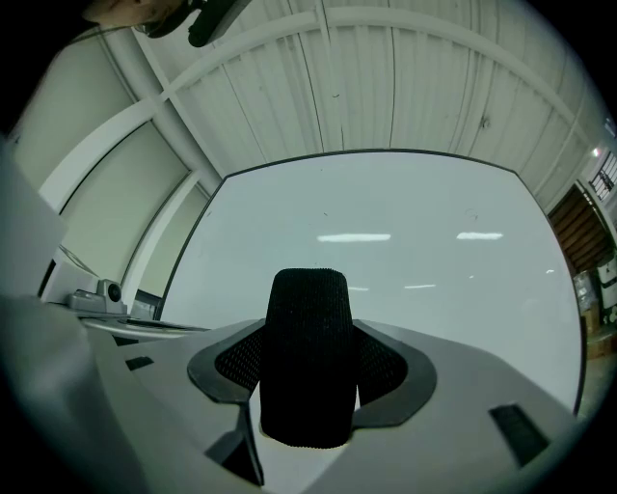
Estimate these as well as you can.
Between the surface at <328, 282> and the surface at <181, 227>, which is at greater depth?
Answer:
The surface at <181, 227>.
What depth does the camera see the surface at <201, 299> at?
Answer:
~10.3 inches.
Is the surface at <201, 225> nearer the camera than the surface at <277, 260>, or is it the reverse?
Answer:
The surface at <277, 260>.
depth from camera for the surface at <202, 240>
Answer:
~14.0 inches.
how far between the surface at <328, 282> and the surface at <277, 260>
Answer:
~7.1 inches.
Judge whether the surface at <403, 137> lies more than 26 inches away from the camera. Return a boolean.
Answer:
True
